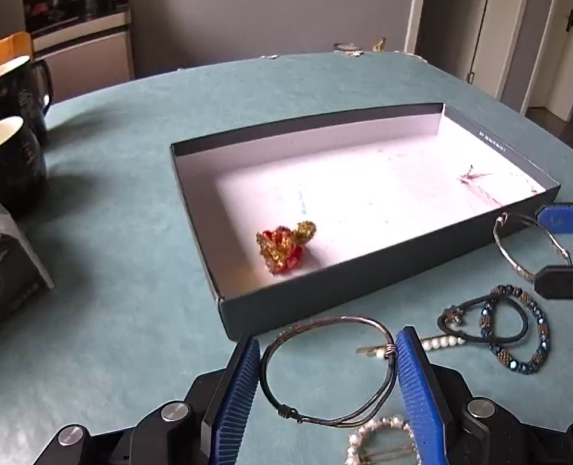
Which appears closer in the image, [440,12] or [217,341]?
[217,341]

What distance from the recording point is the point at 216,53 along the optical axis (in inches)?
53.89

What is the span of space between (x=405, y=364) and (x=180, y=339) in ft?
0.459

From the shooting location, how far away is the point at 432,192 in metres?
0.300

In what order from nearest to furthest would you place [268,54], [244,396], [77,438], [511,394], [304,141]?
[77,438]
[244,396]
[511,394]
[304,141]
[268,54]

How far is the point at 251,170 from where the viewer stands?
0.322 m

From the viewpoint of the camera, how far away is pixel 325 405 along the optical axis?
170 mm

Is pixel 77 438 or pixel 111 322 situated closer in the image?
pixel 77 438

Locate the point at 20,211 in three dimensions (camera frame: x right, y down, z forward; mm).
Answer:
(-252, -24, 278)

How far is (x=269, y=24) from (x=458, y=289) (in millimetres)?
1473

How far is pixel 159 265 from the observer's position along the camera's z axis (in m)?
0.242

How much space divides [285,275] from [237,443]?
15.1cm

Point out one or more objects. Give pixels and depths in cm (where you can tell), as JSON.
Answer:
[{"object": "black hair tie", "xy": [484, 322]}, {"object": "thin dark cord bangle", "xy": [324, 334]}, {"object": "pearl hairpin", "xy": [439, 344], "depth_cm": 19.1}]

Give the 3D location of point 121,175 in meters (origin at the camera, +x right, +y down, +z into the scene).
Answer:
(-0.161, -0.056, 0.327)

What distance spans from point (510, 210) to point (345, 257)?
130 mm

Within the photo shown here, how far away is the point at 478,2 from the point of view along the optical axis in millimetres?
1890

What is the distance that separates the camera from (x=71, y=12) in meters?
0.951

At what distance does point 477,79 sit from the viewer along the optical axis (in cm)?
219.9
